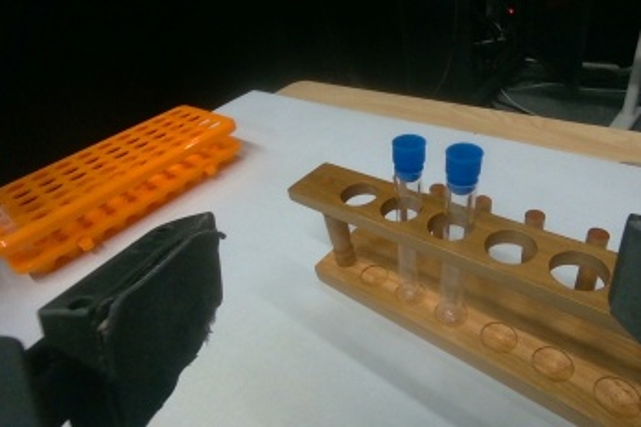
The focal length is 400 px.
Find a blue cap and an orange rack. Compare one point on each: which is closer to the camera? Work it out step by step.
Blue cap: at (407, 144), depth ≈ 18.8 cm
Orange rack: at (80, 199), depth ≈ 35.9 cm
Depths: 18.8 < 35.9
Closer to the camera: blue cap
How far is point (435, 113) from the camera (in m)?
0.530
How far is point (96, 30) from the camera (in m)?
0.900
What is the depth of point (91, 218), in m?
0.375
